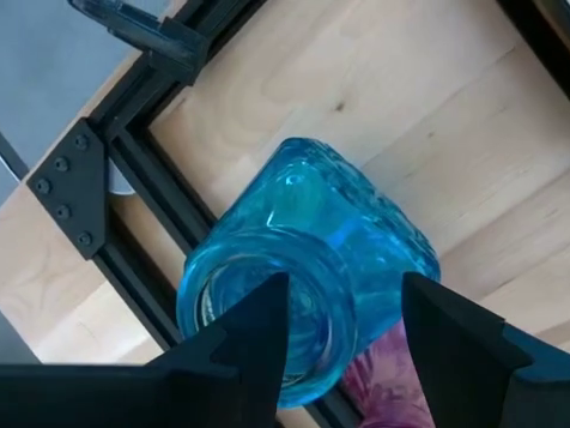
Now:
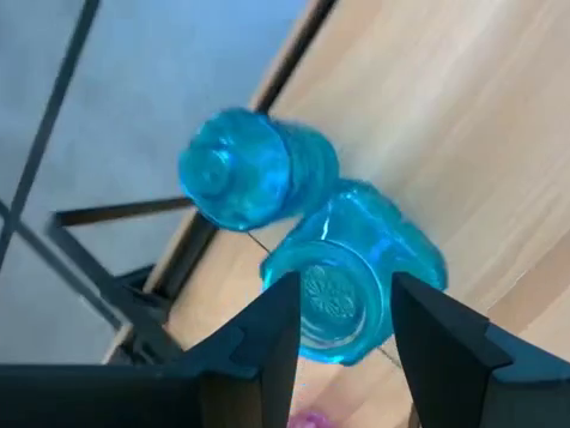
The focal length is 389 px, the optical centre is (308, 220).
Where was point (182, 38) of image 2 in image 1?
out of view
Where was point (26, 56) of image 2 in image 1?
out of view
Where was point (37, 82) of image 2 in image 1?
out of view
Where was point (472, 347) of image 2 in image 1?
on the gripper
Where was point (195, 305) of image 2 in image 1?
[243, 74]
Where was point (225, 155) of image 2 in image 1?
out of view
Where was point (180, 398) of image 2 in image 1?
on the gripper
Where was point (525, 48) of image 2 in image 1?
out of view
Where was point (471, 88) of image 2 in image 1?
out of view
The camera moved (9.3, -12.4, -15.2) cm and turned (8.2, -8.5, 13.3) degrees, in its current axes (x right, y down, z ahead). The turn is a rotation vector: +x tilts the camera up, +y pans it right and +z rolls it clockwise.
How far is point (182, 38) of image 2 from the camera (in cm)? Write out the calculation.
Match in image 1: out of view, so can't triangulate
Estimated depth ≈ 126.1 cm
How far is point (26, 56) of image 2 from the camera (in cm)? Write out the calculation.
Match in image 1: out of view, so can't triangulate
Estimated depth ≈ 152.1 cm
